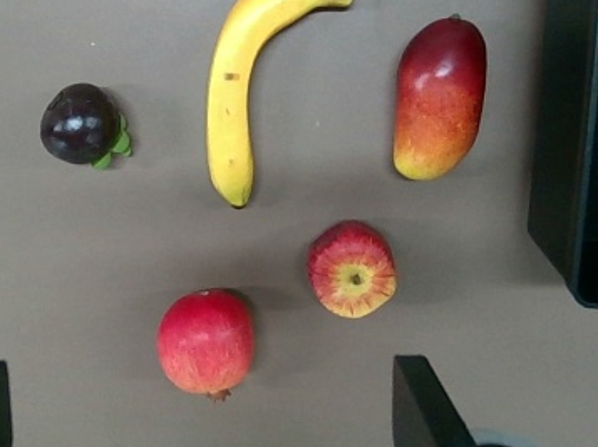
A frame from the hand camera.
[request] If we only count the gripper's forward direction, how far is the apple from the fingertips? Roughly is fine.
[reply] Around 31 cm forward.
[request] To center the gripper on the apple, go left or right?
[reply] Pretty sure it's right.
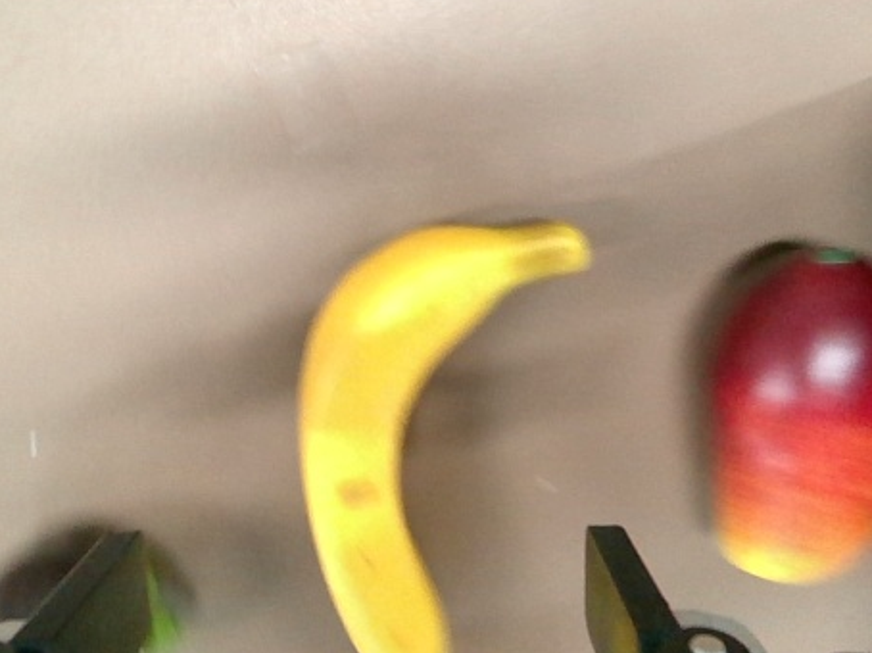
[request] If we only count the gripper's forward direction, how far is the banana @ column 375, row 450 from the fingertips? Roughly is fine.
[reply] Around 8 cm forward.
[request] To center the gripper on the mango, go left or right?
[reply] Pretty sure it's right.
